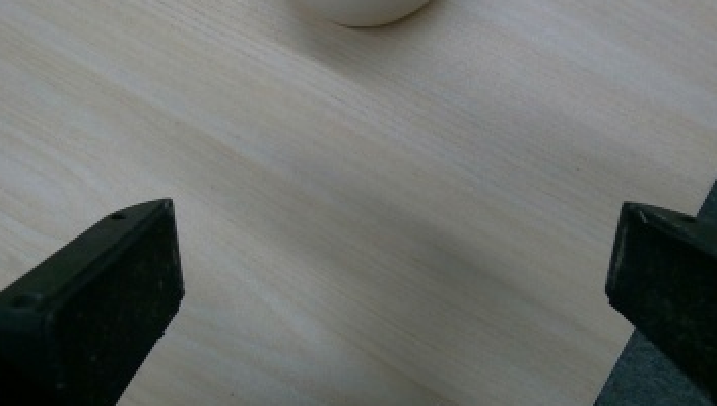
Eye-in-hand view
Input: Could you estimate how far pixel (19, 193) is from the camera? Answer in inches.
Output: About 6.4 inches.
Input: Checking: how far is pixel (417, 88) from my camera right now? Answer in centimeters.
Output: 15.0 centimeters, roughly.
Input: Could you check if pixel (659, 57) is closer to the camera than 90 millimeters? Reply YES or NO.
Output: NO
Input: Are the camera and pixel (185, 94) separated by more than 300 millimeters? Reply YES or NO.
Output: NO
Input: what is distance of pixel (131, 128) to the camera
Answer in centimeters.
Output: Pixel (131, 128) sits about 15.9 centimeters away.
